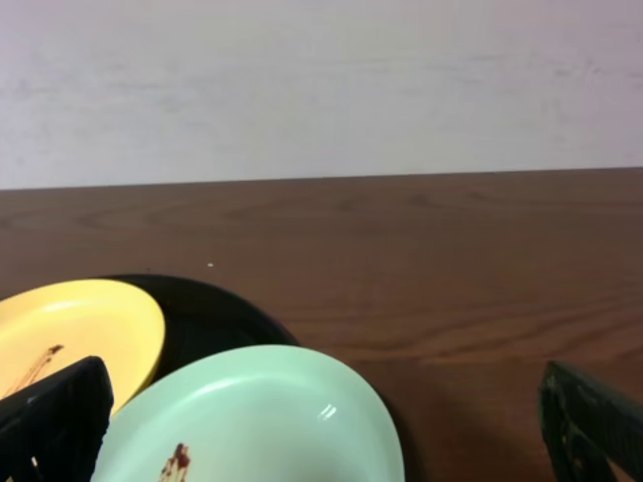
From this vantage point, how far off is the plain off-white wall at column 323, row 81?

~55.8 centimetres

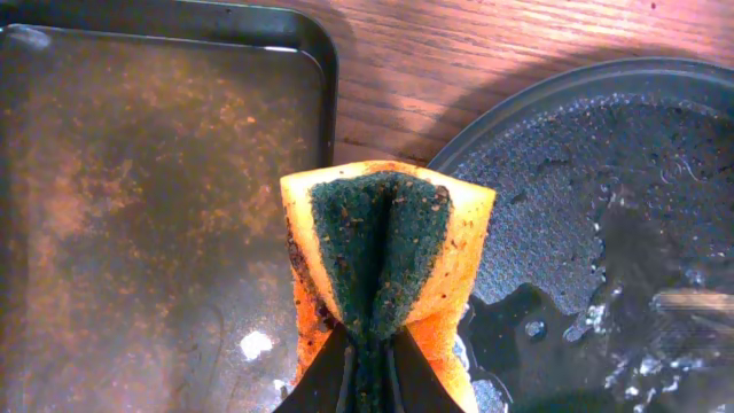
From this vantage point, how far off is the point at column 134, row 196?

~20.3 centimetres

